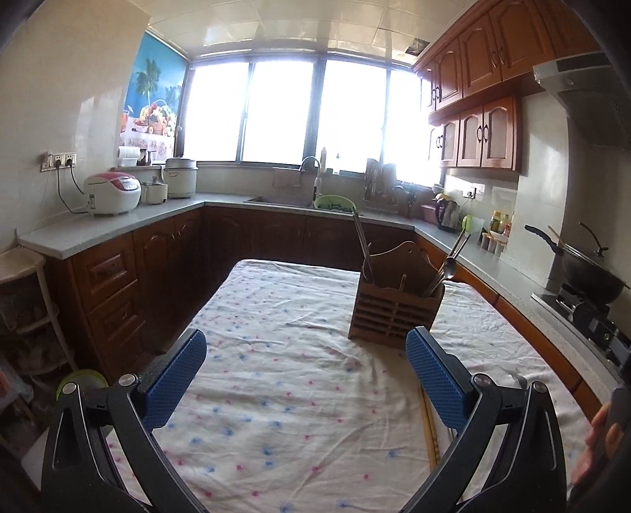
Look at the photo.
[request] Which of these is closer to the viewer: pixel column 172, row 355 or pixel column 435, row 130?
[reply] Pixel column 172, row 355 is the nearer one.
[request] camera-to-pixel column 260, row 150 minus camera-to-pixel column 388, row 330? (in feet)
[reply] By about 5.7 ft.
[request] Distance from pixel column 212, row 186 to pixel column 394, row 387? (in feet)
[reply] My estimate is 7.2 ft.
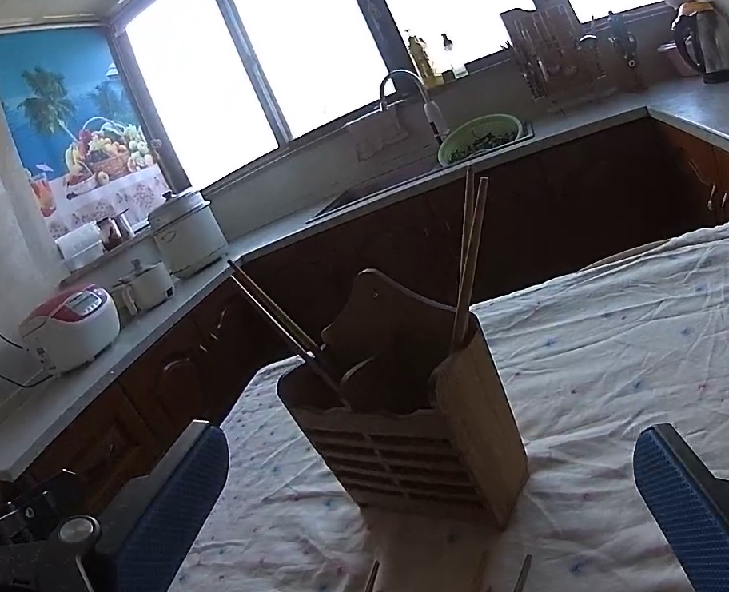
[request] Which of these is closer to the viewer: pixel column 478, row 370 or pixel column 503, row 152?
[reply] Pixel column 478, row 370 is the nearer one.
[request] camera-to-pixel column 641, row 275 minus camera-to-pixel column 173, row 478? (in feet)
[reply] By about 1.4 ft.
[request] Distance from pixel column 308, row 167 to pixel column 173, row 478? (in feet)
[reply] My estimate is 7.1 ft.
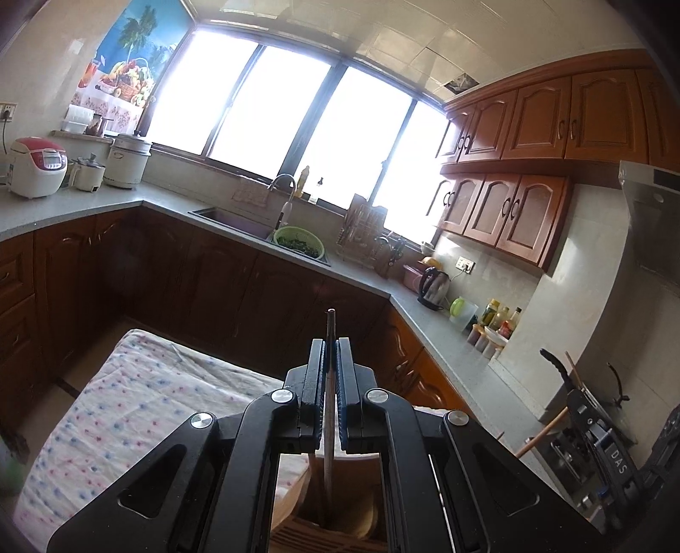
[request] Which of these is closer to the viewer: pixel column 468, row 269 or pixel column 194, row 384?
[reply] Pixel column 194, row 384 is the nearer one.
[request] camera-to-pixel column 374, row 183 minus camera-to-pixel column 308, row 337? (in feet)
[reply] By about 1.7 ft.
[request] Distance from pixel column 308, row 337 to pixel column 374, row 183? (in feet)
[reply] My estimate is 4.1 ft.
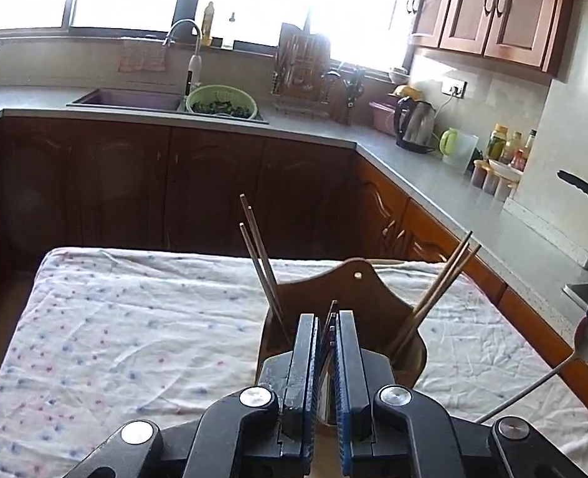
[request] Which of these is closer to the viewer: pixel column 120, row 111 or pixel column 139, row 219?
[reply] Pixel column 120, row 111 is the nearer one.
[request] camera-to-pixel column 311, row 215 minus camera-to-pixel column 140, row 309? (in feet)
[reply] By about 3.6 ft.
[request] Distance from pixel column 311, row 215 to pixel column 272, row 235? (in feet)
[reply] My estimate is 0.6 ft.
